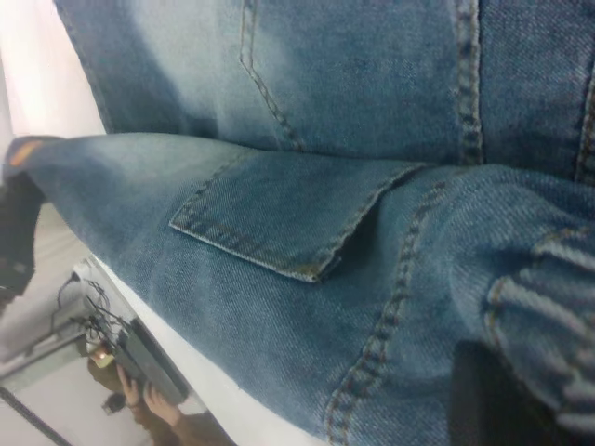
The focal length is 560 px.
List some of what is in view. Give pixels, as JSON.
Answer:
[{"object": "back pocket", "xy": [280, 214]}]

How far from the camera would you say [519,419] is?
9.1 cm

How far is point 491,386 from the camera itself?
0.101 metres

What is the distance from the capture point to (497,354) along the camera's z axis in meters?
0.111
